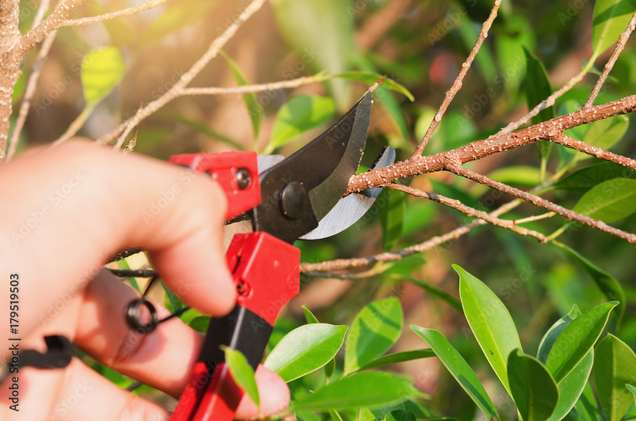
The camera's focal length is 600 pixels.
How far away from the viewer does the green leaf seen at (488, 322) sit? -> Roughly 0.213 metres.
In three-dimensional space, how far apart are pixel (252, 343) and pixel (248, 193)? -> Roughly 0.049 metres.
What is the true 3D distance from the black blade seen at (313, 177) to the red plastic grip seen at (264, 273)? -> Roughly 0.039 metres.
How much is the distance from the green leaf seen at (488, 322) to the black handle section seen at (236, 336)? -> Roughly 0.088 metres.
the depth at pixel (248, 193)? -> Roughly 0.196 metres.
